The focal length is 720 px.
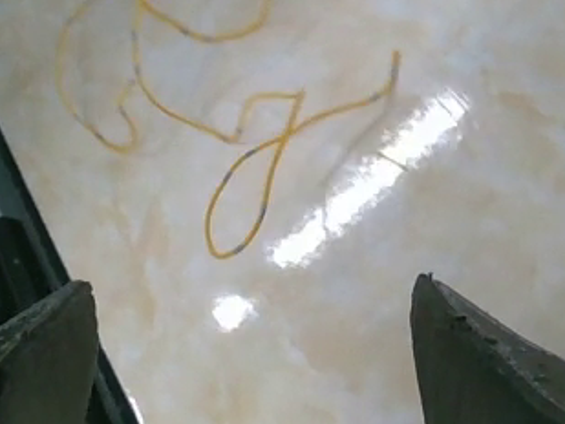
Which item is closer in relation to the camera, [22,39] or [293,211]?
[293,211]

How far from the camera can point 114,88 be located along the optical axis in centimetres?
31.5

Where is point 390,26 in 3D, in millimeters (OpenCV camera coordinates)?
(38, -66, 255)

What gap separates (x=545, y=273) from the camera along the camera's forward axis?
0.702 ft

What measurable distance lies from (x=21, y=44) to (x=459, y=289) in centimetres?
25.0

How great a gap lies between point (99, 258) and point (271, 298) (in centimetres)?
8.5

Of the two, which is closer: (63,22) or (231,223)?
(231,223)

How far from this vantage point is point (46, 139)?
1.082ft

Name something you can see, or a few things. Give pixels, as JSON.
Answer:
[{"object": "orange cable", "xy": [275, 143]}]

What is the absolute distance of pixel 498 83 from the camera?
23.2 centimetres

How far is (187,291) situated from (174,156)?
0.184ft

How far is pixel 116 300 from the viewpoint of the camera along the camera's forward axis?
29.1cm

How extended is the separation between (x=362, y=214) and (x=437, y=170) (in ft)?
0.096

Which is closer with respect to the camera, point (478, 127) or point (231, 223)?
point (478, 127)

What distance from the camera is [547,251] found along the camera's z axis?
215 millimetres

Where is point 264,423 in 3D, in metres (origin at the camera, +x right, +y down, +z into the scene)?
(-0.006, 0.073, 0.249)

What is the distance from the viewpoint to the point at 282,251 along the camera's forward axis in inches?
10.18

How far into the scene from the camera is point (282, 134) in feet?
0.880
